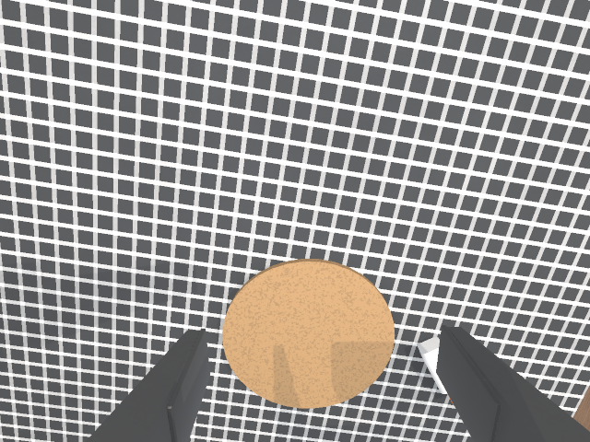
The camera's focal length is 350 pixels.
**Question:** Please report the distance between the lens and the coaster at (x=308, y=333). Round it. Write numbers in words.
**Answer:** Twenty centimetres

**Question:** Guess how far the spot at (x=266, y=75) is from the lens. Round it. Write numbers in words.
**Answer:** Seventeen centimetres

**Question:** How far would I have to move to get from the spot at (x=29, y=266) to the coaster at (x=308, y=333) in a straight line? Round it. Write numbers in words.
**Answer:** Sixteen centimetres

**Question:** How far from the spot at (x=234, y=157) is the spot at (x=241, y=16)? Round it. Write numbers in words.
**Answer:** Six centimetres

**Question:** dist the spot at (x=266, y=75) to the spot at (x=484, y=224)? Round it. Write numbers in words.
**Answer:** Fourteen centimetres

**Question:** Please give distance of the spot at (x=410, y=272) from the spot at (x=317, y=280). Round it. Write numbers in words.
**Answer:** Five centimetres

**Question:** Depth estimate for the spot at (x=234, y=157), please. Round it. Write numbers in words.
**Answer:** Eighteen centimetres

